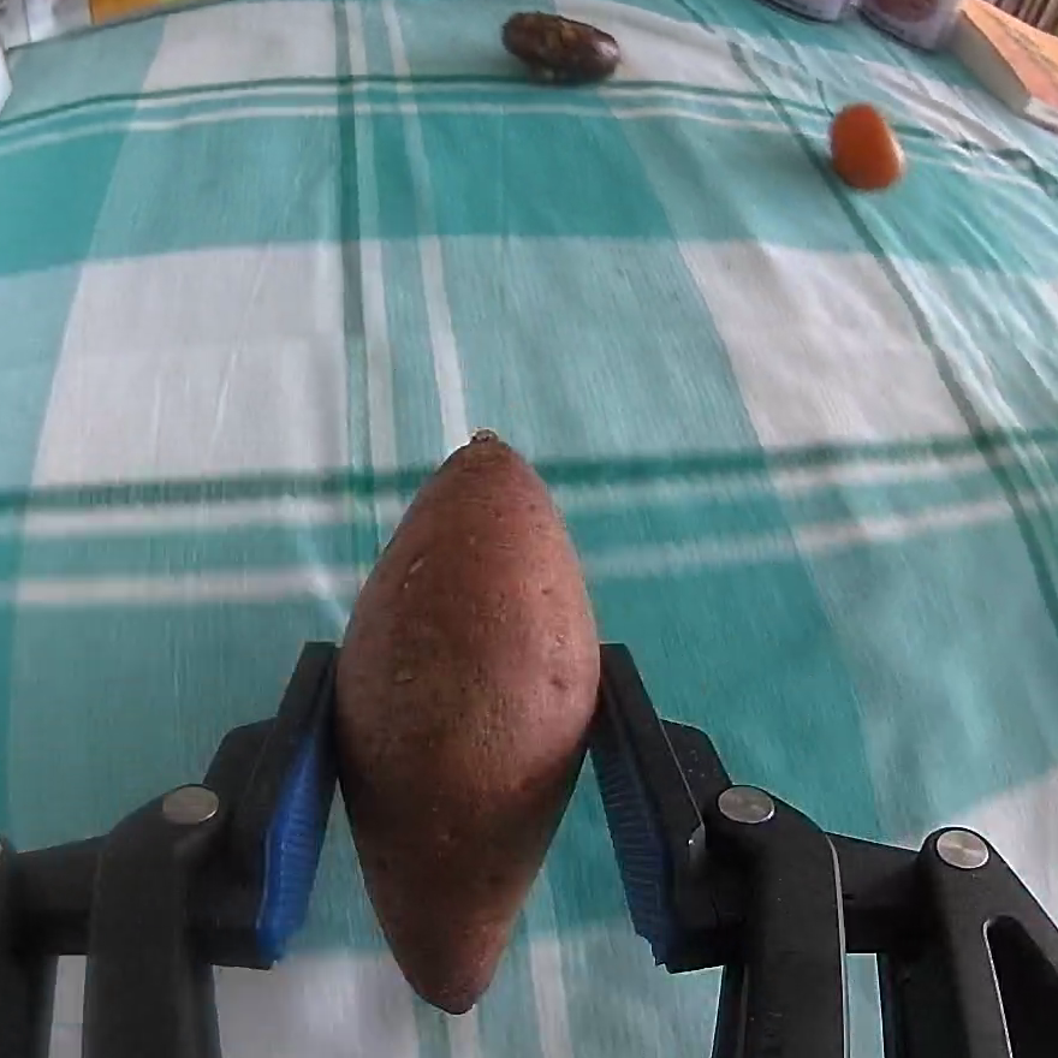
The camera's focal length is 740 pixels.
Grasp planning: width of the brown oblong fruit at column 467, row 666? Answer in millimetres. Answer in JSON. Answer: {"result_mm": 35}
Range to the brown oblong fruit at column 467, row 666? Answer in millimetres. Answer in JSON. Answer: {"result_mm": 96}
